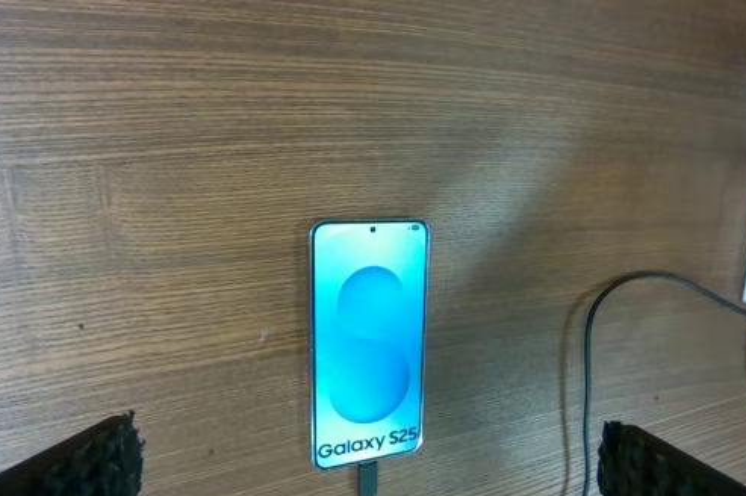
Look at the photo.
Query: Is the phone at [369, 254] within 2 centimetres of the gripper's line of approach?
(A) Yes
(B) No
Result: (B)
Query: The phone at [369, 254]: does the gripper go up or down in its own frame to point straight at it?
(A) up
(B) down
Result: (B)
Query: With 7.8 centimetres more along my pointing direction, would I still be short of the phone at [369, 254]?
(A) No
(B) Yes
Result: (B)
